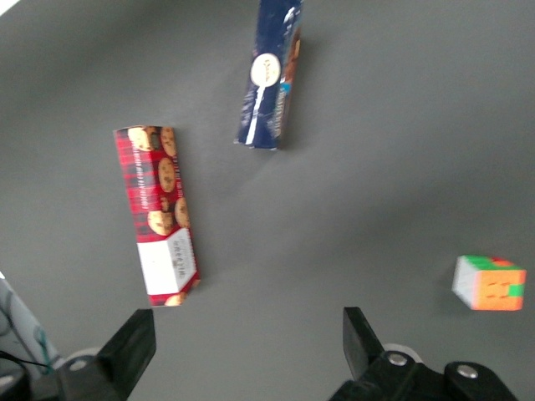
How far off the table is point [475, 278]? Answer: 7.8 centimetres.
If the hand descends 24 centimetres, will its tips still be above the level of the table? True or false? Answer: True.
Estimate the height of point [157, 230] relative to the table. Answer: 7.3 centimetres.
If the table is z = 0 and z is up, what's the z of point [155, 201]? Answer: 7.3 centimetres.
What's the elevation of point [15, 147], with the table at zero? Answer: 0.0 centimetres.
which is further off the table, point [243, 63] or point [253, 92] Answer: Point [253, 92].
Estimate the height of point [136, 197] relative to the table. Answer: 7.3 centimetres.
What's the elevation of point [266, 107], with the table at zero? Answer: 11.4 centimetres.
